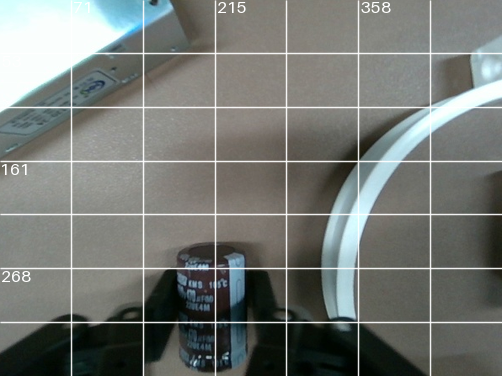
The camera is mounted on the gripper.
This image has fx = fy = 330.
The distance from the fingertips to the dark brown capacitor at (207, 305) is 0.035 m.
